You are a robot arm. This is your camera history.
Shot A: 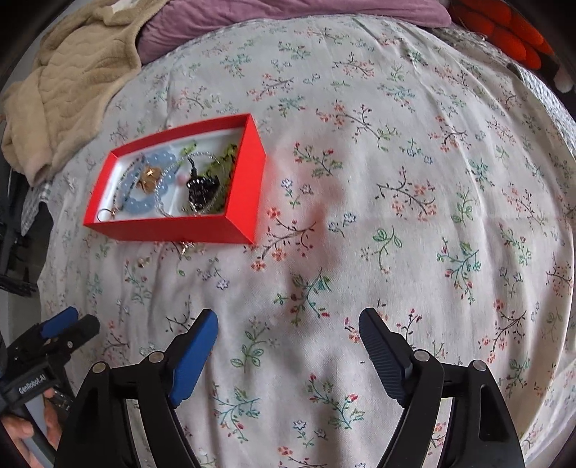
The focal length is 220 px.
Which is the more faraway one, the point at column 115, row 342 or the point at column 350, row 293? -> The point at column 115, row 342
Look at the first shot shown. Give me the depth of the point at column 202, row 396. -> 14.8 centimeters
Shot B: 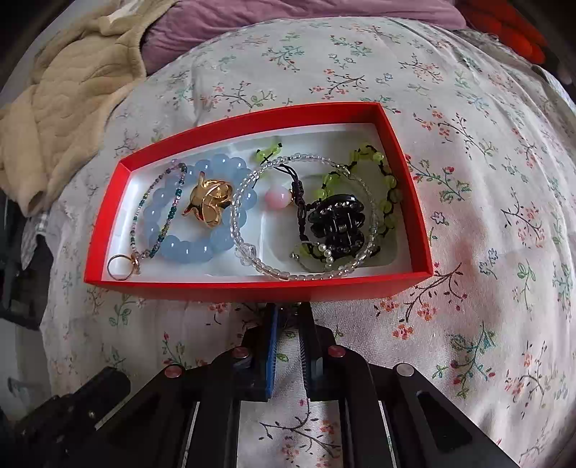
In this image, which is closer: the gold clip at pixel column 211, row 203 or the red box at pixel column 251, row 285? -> The red box
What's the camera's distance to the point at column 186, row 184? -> 11.5 centimeters
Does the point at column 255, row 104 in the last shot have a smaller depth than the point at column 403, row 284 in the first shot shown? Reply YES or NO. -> NO
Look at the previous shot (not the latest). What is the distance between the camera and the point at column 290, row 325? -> 15.3 centimeters
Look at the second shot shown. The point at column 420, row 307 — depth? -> 10.7 centimeters
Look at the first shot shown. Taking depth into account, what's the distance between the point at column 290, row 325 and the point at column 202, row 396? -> 10.0 centimeters
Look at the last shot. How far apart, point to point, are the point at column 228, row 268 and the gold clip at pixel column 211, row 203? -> 3.5 centimeters
